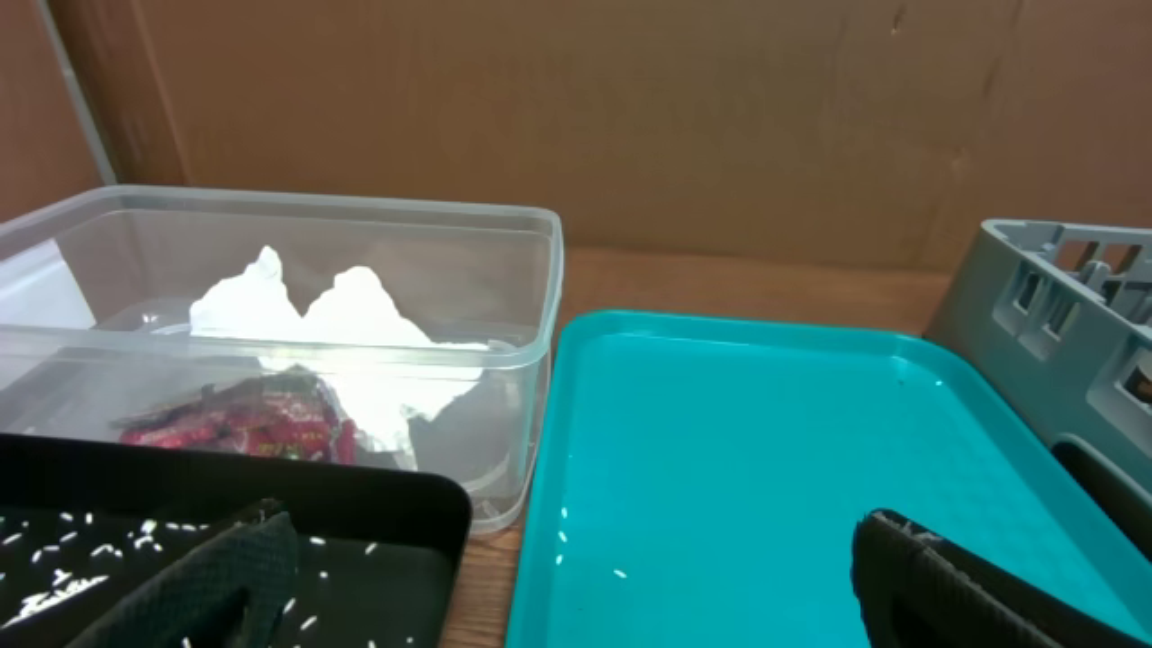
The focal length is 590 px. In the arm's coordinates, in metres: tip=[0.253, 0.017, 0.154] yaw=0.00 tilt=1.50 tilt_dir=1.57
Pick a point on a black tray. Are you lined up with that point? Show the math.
Black tray: pixel (234, 472)
Spot straight below the gripper: below the picture
Offset right in the picture ≈ -0.152 m
Offset up in the picture ≈ 0.136 m
Picture right, in the arm's axes = (cos(yaw), sin(yaw)) = (cos(0.00), sin(0.00)) = (1.000, 0.000)
Picture up, in the arm's axes = (-sin(yaw), cos(yaw)) = (0.000, 1.000)
Move = offset right × picture right + offset up × picture up = -0.152 × (1.000, 0.000) + 0.136 × (0.000, 1.000) = (-0.152, 0.136) m
New position = tip + move = (0.253, 0.017) + (-0.152, 0.136) = (0.101, 0.153) m
Distance to move = √((-0.152)² + 0.136²) = 0.204 m
Lined up (within 0.02 m)? 0.204 ≥ 0.02, so no
